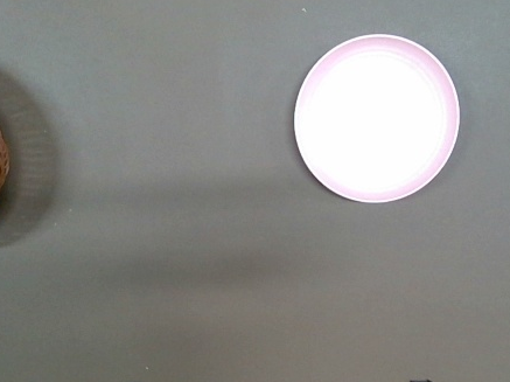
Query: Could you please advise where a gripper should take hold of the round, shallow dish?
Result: By its raised rim
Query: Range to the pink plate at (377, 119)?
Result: ~0.556 meters
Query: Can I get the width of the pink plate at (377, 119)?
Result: ~0.199 meters
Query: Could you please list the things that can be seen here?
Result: Pale pink plate, partly visible brown object, grey surface
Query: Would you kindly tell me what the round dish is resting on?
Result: A plain grey surface
